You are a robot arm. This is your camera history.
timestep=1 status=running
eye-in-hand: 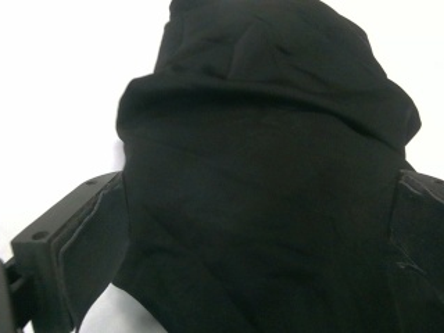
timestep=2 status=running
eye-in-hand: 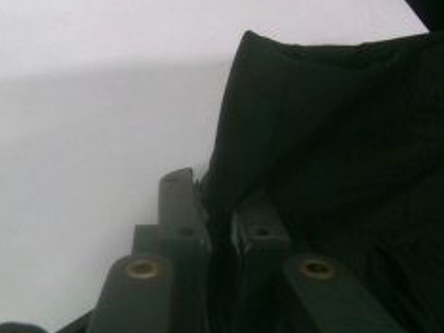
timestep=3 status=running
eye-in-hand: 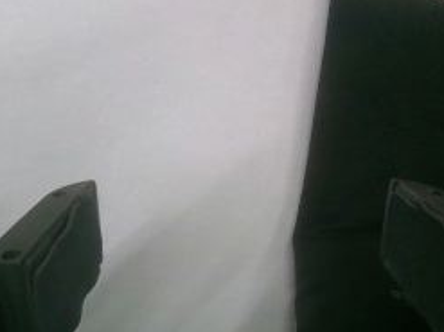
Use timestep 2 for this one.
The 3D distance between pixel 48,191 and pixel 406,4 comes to 50.4 centimeters.
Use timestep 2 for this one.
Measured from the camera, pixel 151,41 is 26.3 centimeters away.
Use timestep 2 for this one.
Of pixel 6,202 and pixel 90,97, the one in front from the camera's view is pixel 6,202.
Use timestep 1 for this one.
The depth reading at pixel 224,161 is 19.4 centimeters.
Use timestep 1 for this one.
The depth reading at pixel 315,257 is 16.7 centimeters.
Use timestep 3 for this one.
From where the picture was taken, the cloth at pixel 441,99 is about 19.8 centimeters away.
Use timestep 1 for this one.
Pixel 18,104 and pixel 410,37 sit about 35.9 centimeters from each other.
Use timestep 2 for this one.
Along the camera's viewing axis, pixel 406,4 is 53.2 centimeters out.
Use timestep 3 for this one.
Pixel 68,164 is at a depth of 13.9 centimeters.
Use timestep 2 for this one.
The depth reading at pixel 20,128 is 18.6 centimeters.
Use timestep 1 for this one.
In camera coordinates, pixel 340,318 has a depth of 14.7 centimeters.
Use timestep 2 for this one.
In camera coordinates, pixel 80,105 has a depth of 21.1 centimeters.
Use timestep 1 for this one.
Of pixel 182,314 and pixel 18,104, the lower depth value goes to pixel 182,314.
